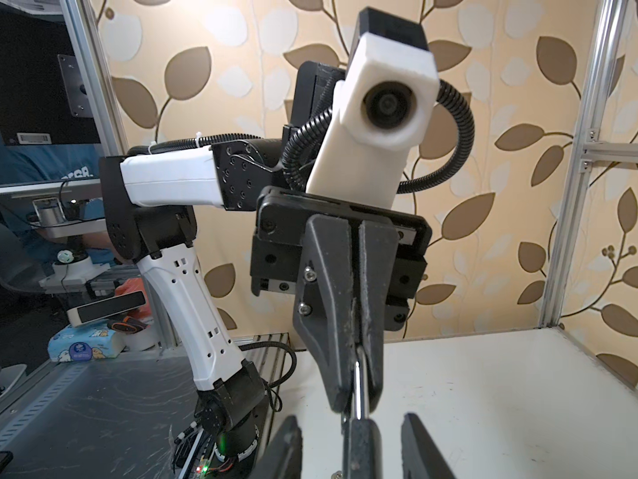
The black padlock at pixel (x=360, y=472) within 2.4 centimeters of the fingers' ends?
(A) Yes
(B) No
A
